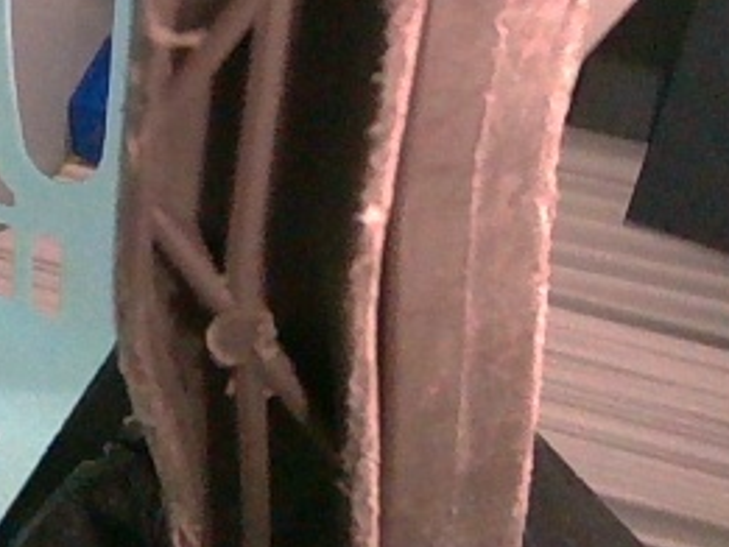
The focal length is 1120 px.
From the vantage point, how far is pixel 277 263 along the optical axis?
7.7 centimetres

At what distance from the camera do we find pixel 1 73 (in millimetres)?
273

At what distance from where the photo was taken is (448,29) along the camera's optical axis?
0.076m

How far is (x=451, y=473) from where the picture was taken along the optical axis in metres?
0.078

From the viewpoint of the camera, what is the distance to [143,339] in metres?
0.075

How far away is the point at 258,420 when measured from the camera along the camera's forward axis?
76mm

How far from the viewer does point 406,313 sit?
77 millimetres

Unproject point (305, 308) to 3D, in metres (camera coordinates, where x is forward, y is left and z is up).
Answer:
(0.078, 0.004, -0.002)

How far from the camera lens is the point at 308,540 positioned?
0.079 meters

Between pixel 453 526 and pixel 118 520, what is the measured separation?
0.023 meters

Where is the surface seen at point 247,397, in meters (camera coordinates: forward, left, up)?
(0.076, 0.008, -0.008)

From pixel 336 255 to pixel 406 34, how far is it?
0.61 inches

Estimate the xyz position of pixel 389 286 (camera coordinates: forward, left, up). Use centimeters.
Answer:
(7.7, -0.1, -0.1)

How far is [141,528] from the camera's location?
7.8 centimetres

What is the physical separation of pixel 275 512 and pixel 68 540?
14 millimetres

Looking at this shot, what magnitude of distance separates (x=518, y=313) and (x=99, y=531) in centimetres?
3.2

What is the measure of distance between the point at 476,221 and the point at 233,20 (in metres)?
0.022
